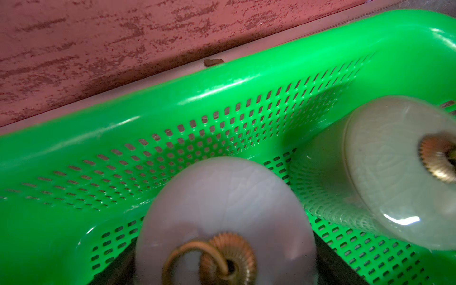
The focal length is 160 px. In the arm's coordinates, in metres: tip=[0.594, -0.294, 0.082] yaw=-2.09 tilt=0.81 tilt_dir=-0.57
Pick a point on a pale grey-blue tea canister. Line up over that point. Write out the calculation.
Pale grey-blue tea canister: at (221, 197)
Going straight down, the gripper lands at: (226, 231)
Offset right in the picture ≈ -0.003 m
Offset up in the picture ≈ 0.018 m
Picture right, in the arm's axes = (cos(yaw), sin(yaw)) = (cos(-2.09), sin(-2.09)) = (-0.496, -0.868)
Picture up, in the arm's axes = (-sin(yaw), cos(yaw)) = (0.868, -0.496)
Move = offset right * picture right + offset up * picture up = -0.003 * (-0.496, -0.868) + 0.018 * (0.868, -0.496) = (0.017, -0.006) m
Goal = tip + move = (0.594, -0.294) + (0.017, -0.006) = (0.611, -0.300) m
Distance to move = sqrt(0.017^2 + (-0.006)^2) = 0.018 m
Lined up before the move (within 0.02 m)? 0.018 < 0.02, so yes
